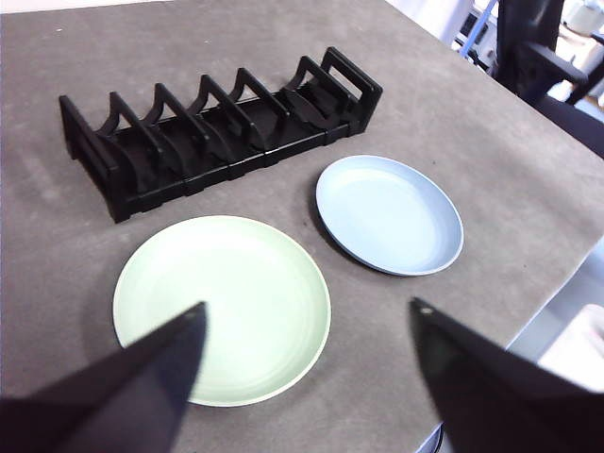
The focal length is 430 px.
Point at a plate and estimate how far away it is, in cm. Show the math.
Position in the image: (260, 285)
Edge pixels: (145, 241), (305, 372)
Size in the image = sqrt((305 - 145)^2 + (372 - 241)^2) = 207 px
Physical size ≈ 19.8 cm
Distance from the camera = focal length * physical size / size in the image = 430 * 19.8 / 207 = 41.1 cm
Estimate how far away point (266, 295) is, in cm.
44.3
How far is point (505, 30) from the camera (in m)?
1.459
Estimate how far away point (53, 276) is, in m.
0.400
